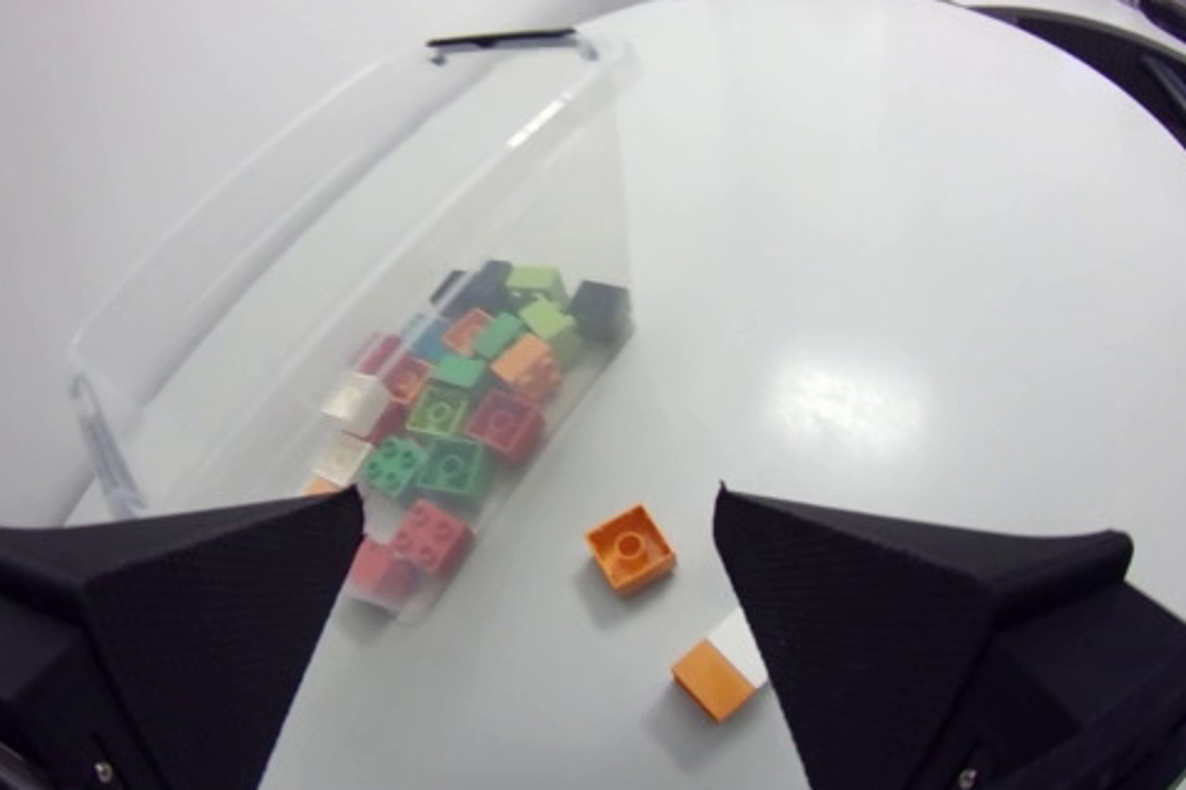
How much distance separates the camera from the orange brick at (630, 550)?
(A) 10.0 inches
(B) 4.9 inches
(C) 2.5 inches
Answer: A
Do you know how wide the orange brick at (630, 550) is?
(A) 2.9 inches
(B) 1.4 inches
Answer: B
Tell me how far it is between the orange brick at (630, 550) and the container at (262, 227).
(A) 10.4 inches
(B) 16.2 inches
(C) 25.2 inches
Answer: A
